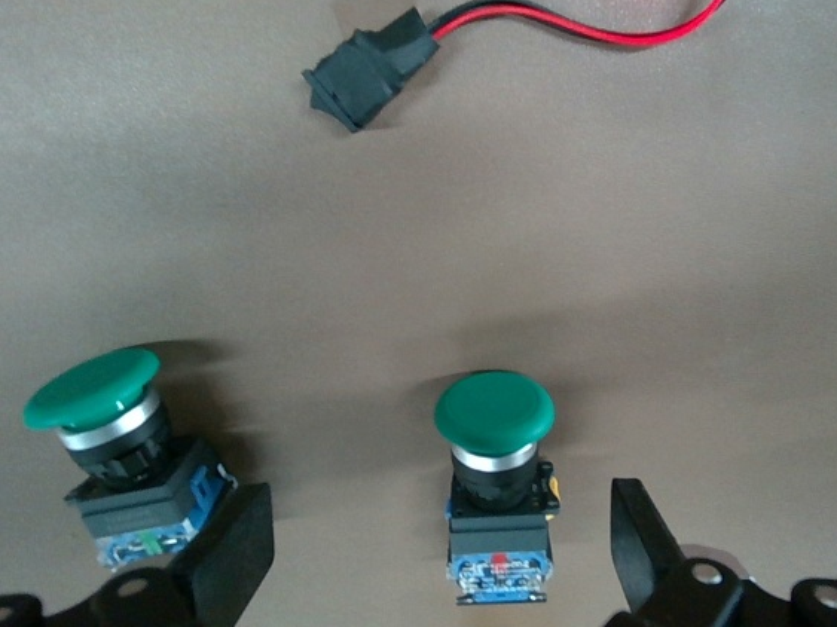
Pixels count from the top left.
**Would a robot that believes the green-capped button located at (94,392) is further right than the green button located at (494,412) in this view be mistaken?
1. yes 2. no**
1

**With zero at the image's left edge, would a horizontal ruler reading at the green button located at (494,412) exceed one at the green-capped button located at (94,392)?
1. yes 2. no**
1

